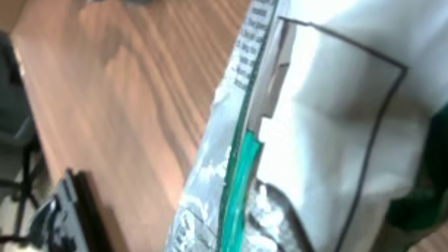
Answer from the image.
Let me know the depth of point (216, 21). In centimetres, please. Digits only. 37.7
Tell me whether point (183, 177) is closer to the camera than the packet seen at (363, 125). No.
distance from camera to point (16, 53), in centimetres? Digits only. 73.8
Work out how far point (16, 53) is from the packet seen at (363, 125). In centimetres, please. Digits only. 75.9
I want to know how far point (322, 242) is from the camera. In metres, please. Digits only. 0.063
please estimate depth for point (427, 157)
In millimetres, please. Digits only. 65
